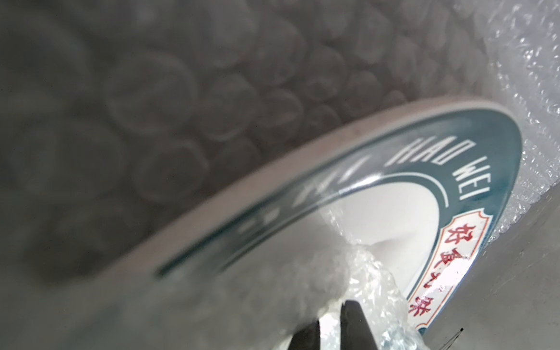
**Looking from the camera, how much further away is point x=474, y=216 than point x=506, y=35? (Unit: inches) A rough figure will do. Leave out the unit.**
2

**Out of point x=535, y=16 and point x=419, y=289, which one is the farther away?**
point x=419, y=289

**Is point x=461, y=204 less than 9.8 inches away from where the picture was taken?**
yes

